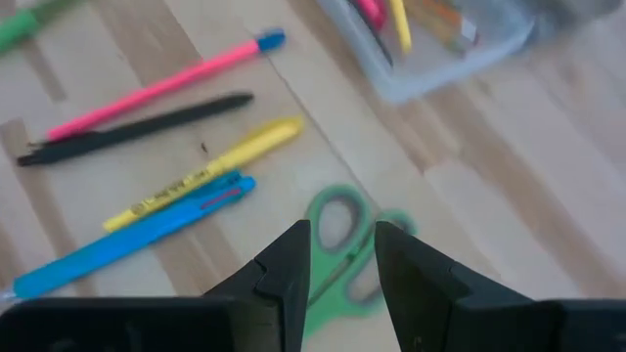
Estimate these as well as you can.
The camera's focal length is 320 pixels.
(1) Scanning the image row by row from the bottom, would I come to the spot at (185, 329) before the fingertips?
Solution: Yes.
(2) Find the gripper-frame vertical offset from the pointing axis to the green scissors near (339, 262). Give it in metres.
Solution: The TCP, moving up or down in the gripper's own frame to center on the green scissors near (339, 262), needs to go 0.060m down.
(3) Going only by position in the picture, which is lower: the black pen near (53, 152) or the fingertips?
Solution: In the picture, the fingertips appear lower than the black pen near (53, 152).
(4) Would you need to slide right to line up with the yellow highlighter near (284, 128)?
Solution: no
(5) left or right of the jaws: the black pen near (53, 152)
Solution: From the hand's current position, the black pen near (53, 152) is to the left.
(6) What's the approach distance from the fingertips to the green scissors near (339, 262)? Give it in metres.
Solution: Only counting the approach direction, the green scissors near (339, 262) is forward of the fingertip plane by 0.066m.
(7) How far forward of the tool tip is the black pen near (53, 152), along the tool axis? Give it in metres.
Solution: In the gripper's forward direction, the gap from the tips to the black pen near (53, 152) measures 0.085m.
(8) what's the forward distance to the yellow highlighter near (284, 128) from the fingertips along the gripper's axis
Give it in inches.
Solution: Measured along the approach axis, the fingertips are short of the yellow highlighter near (284, 128) by 4.6in.
